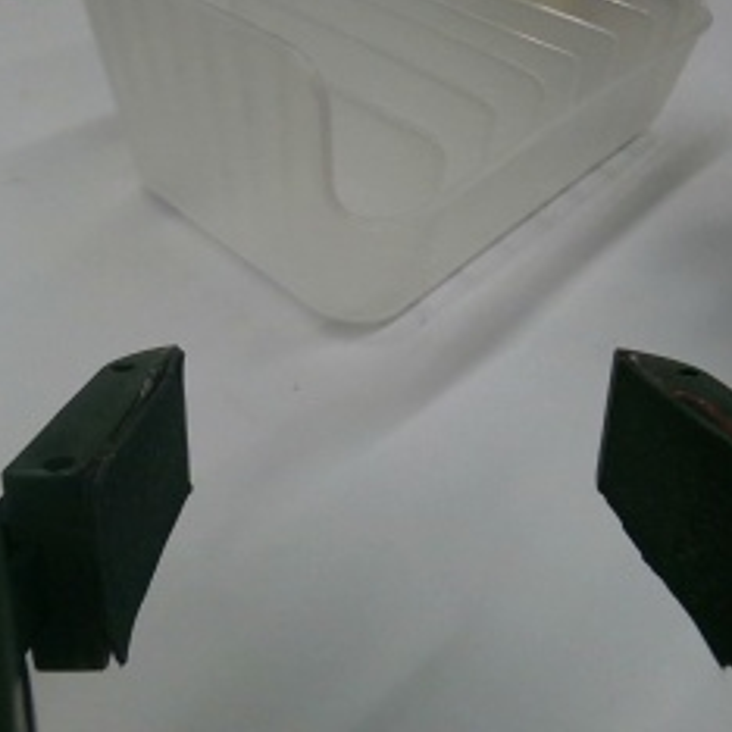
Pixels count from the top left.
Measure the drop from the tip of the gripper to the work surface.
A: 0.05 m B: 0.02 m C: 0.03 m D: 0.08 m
D: 0.08 m
